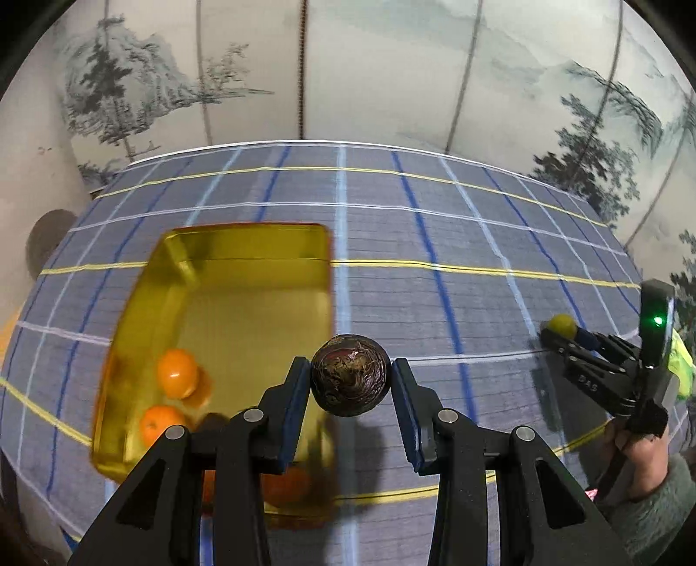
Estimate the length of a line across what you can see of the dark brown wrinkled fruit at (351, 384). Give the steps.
Physical span: about 3.7 cm
Edges: (351, 334), (351, 416)
Span in pixels = 416 - 334 = 82 px
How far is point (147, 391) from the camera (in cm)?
17.1
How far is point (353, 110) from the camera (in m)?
0.691
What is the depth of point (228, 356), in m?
0.203
